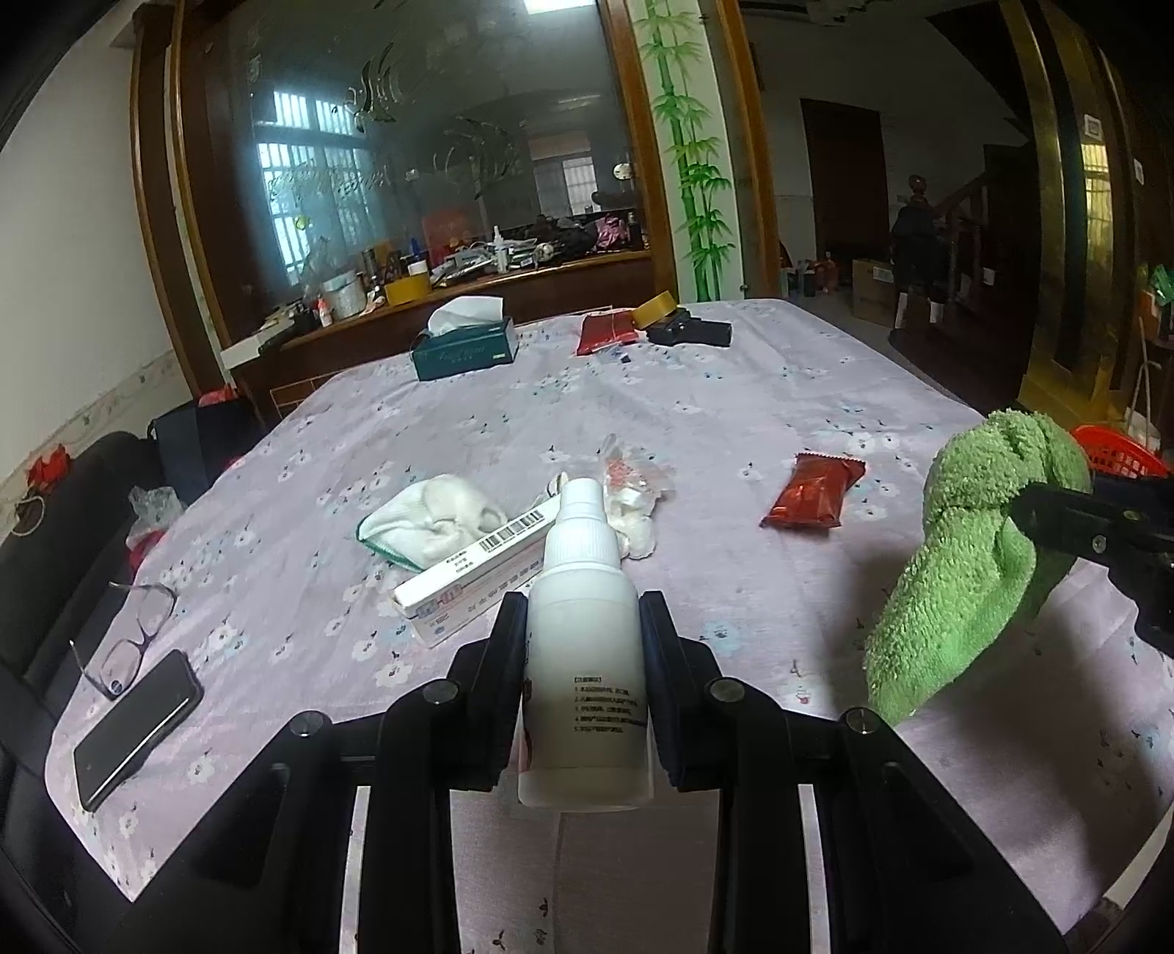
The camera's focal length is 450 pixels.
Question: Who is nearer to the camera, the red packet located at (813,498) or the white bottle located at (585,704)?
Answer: white bottle

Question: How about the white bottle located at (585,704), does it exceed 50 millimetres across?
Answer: No

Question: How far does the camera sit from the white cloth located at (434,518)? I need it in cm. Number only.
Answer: 23.9

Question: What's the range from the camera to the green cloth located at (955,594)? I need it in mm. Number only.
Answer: 95

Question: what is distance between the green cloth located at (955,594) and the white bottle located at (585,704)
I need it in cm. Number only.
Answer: 10.8

